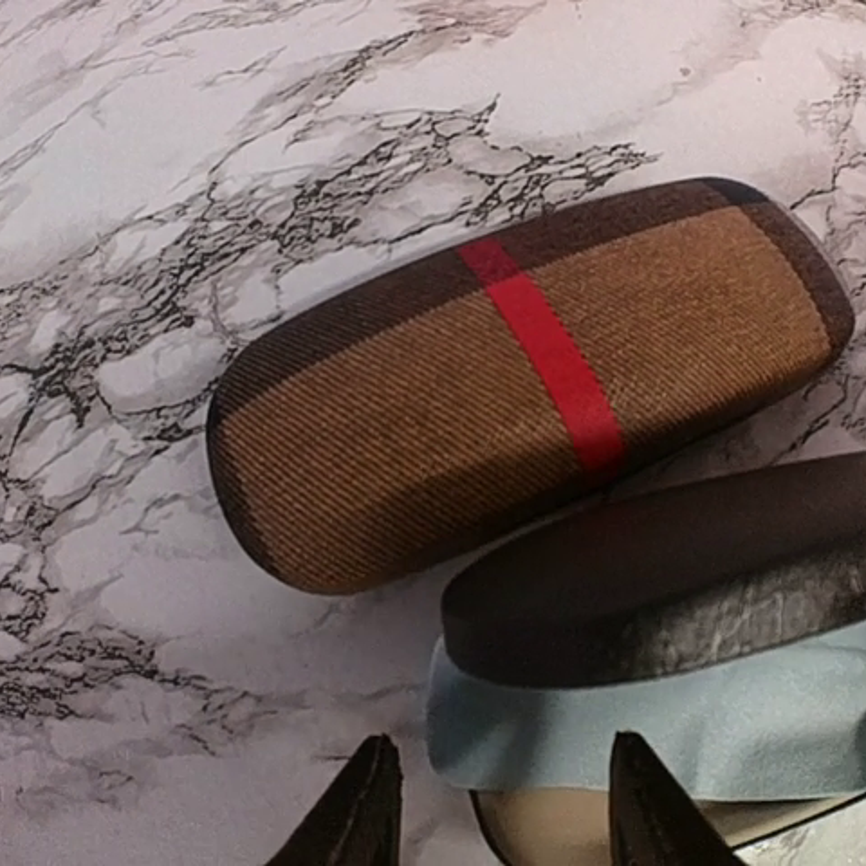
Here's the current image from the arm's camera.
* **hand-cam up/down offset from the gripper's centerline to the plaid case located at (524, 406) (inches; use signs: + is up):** 2
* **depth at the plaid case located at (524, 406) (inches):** 4
